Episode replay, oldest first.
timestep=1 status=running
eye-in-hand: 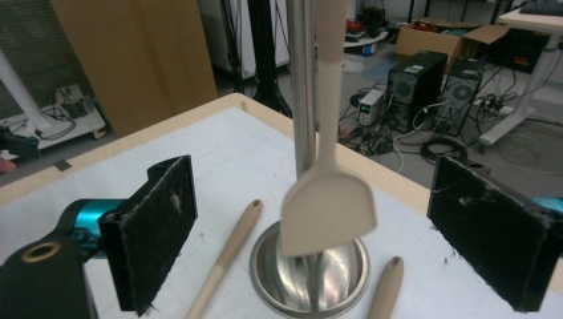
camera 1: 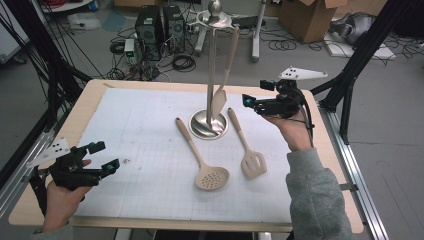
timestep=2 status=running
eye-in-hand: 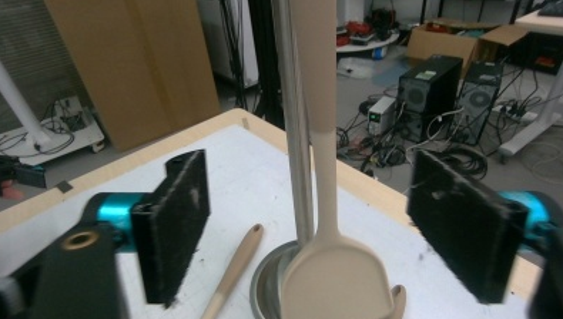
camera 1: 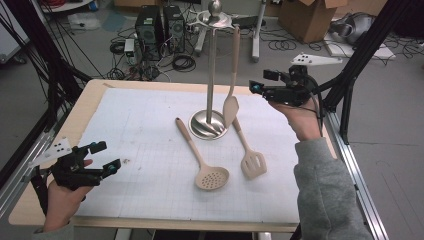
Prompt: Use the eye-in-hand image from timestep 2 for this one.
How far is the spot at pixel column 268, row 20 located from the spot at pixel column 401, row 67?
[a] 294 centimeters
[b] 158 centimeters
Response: [b]

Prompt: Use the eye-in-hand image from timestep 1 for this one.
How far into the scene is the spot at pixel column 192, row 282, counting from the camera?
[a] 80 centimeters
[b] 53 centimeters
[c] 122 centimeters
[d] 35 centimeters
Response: [d]

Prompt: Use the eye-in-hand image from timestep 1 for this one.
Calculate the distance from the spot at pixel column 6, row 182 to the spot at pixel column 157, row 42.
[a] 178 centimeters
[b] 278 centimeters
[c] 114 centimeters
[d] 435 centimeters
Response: [c]

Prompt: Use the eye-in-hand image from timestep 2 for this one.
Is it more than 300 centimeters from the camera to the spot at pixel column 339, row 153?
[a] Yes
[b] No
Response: [b]

